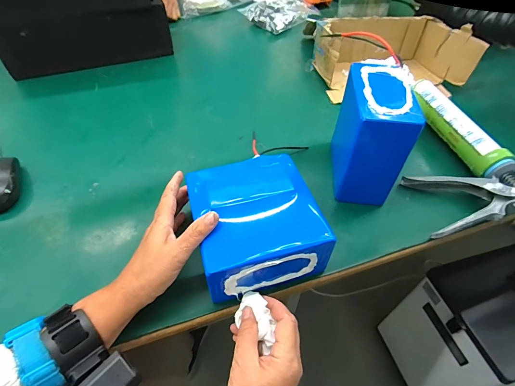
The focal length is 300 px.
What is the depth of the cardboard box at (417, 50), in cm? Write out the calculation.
Endpoints: (313, 60), (488, 48)
True size: about 38.0 cm
Apparent size = sqrt((488 - 313)^2 + (60 - 48)^2) = 175 px
Distance = focal length * true size / apparent size = 300 * 38.0 / 175 = 65.1 cm
